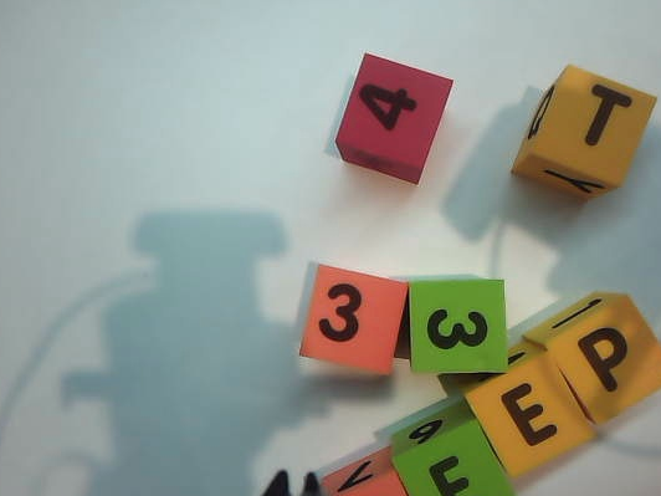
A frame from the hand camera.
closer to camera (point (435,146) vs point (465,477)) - Point (465,477).
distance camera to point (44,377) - 37.2 cm.
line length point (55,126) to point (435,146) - 24.7 cm.
